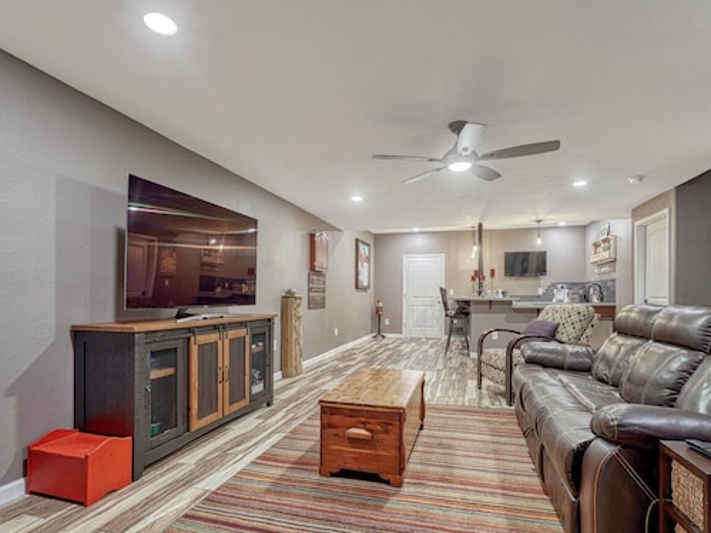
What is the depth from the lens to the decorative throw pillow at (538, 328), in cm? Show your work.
Opposite edges: (524, 327), (556, 331)
Real size parallel to the image plane ~ 33.1 cm
Size in pixels = sqrt((556 - 524)**2 + (331 - 327)**2) = 32 px
Focal length ~ 390 px
Depth = focal length * real size / size in pixels = 390 * 33.1 / 32 = 403.4 cm
